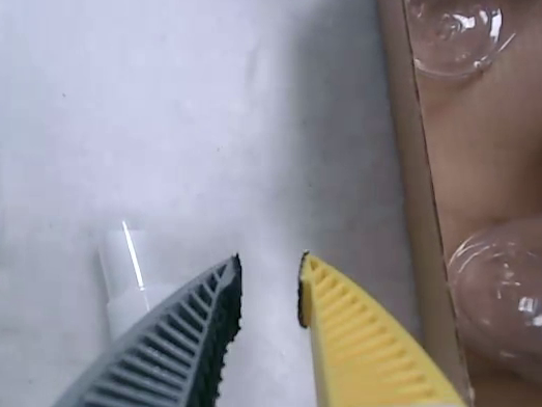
Input: Please tell me the depth of the surface at [357, 73] as seen from the camera.
Output: About 0.171 m from the camera.
Input: does the surface at [305, 99] sit further than 0.07 m away from the lens
(Y/N)
Output: Y
Input: I'd like the distance from the camera to the surface at [236, 173].
Output: About 0.170 m.
Input: Please compute the straight-line distance between the surface at [65, 383] and the surface at [327, 178].
Output: Roughly 0.115 m.
